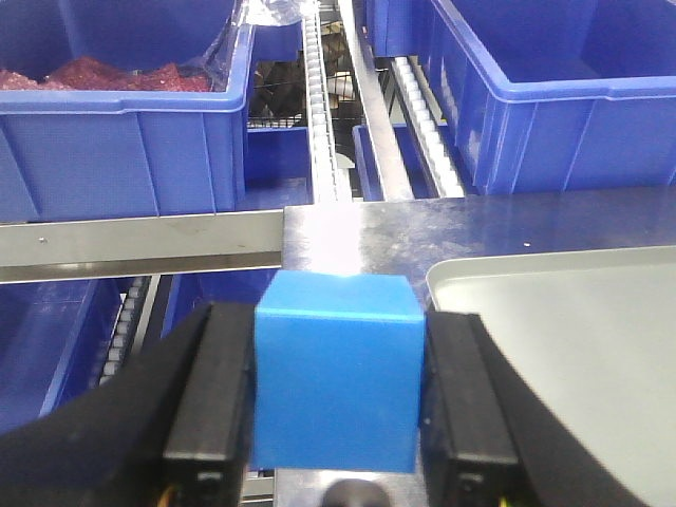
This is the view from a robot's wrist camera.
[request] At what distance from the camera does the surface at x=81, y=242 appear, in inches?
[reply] 24.8 inches
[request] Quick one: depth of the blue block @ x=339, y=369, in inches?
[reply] 4.2 inches
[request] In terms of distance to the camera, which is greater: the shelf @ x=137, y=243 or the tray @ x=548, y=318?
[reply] the shelf
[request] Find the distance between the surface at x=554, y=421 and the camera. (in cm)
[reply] 8.4 centimetres
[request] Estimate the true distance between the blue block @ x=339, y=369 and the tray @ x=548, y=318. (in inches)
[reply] 15.2 inches
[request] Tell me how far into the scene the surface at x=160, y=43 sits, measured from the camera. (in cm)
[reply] 91.8 centimetres
